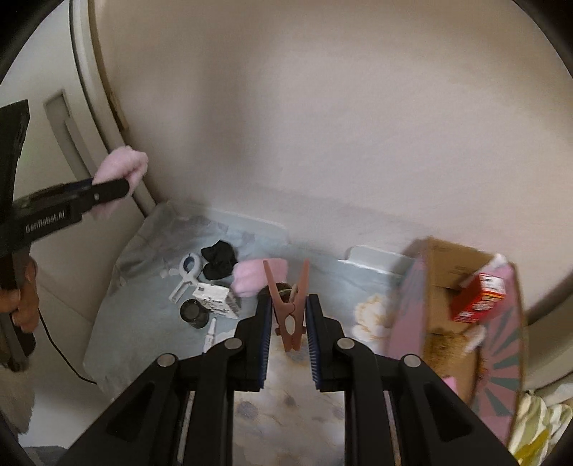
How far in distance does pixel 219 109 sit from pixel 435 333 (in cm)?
38.8

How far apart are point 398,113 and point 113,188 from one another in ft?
0.834

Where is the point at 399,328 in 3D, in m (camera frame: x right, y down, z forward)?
(0.129, 0.097, 0.213)

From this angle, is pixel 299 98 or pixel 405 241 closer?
pixel 299 98

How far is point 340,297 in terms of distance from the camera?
10.73 inches

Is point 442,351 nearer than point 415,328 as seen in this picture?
No

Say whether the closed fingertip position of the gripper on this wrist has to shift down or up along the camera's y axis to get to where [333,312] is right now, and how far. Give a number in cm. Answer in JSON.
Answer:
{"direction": "down", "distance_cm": 5.1}

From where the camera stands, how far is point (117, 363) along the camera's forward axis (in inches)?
8.62

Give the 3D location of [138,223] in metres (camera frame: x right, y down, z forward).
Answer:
(-0.339, -0.043, 0.425)

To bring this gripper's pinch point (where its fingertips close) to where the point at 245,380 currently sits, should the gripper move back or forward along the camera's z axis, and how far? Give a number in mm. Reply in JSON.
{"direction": "back", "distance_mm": 66}

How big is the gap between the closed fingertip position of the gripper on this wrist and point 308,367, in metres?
0.142

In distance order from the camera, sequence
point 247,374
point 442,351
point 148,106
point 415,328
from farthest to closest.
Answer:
point 148,106
point 442,351
point 415,328
point 247,374

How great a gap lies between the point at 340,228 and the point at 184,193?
0.288 metres

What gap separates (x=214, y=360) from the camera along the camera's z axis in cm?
6.6

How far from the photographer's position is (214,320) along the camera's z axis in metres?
0.265

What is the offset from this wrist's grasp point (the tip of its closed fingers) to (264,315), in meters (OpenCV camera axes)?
(-0.011, -0.003, -0.033)

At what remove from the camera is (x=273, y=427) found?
7.00 inches

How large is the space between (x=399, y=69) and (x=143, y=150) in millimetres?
426

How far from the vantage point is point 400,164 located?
18.7 centimetres

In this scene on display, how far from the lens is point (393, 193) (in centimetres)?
21.4

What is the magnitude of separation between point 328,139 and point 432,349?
27.2 centimetres

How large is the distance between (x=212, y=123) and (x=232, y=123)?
0.106ft

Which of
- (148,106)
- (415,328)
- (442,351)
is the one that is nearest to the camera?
(415,328)

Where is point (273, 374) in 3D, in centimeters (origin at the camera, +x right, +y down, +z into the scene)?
(-1.5, 15.0, 22.0)

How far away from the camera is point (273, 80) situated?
17.3 centimetres

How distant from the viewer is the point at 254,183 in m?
0.290

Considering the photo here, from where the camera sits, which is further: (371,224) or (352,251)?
(352,251)
